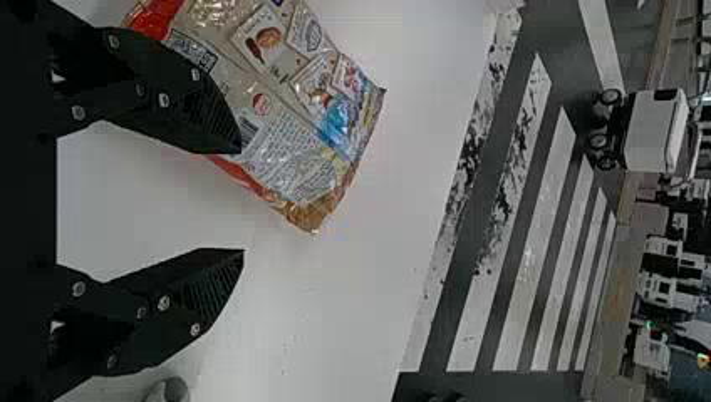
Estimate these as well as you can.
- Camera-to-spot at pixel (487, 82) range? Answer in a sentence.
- Judging by eye, the spot at pixel (487, 82) is 2.13 meters from the camera.
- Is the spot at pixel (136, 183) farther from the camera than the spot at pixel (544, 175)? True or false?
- False
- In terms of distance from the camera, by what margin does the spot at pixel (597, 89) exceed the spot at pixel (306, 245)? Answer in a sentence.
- Measured from the camera, the spot at pixel (597, 89) sits behind the spot at pixel (306, 245) by 3.42 meters.
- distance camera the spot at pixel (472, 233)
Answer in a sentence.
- The scene depth at the spot at pixel (472, 233) is 2.23 meters.
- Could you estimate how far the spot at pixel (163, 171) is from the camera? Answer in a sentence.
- The distance from the camera to the spot at pixel (163, 171) is 0.28 meters.
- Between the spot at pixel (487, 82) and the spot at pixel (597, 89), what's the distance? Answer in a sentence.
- A straight line from the spot at pixel (487, 82) to the spot at pixel (597, 89) would be 2.47 meters long.
